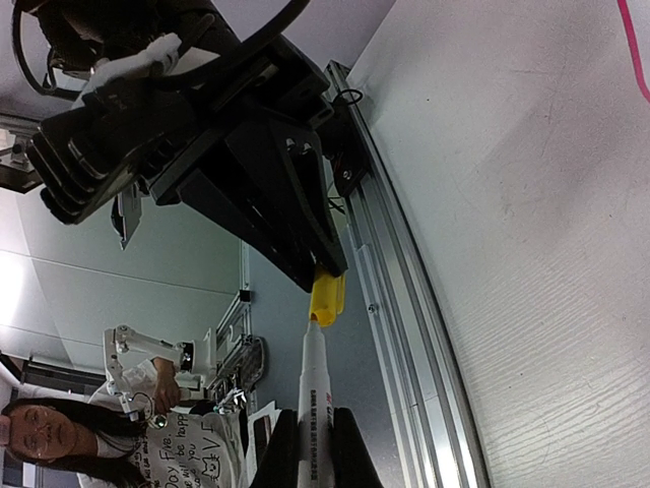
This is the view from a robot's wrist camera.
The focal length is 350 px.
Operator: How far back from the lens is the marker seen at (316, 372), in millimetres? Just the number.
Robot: 108
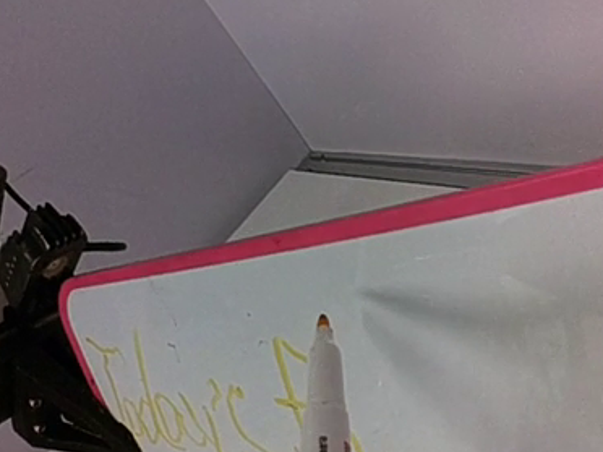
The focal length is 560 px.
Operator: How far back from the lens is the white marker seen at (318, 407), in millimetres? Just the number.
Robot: 107
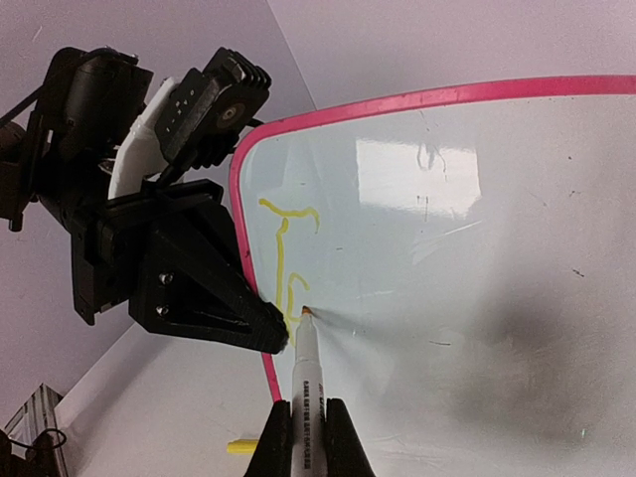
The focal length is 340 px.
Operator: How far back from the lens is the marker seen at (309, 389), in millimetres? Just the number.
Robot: 99
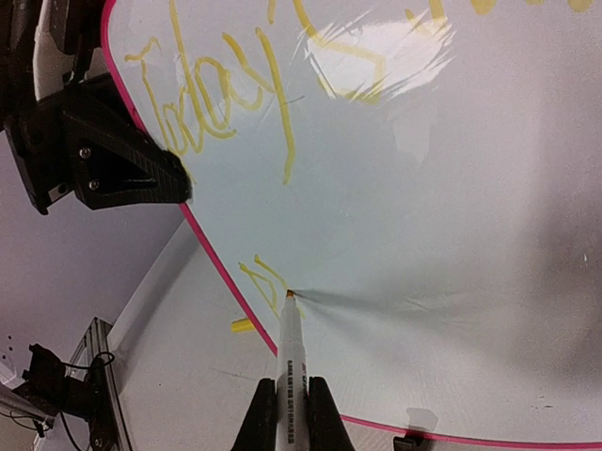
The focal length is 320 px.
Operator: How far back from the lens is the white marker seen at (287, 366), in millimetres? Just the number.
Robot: 101
